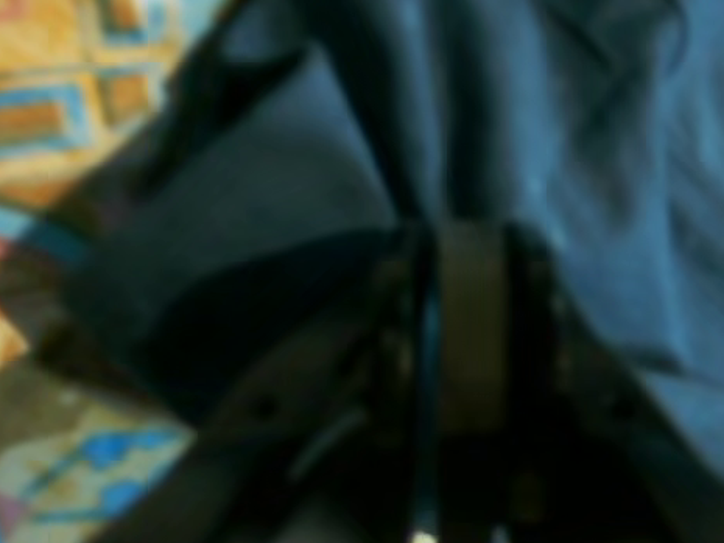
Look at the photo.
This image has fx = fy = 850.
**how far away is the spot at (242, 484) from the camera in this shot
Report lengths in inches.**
3 in

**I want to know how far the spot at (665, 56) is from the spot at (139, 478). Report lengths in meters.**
0.12 m

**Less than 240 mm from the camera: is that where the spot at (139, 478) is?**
yes

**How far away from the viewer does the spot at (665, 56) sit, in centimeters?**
16 cm

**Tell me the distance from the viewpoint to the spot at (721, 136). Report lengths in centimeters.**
17 cm

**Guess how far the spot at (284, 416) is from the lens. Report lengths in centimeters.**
9 cm

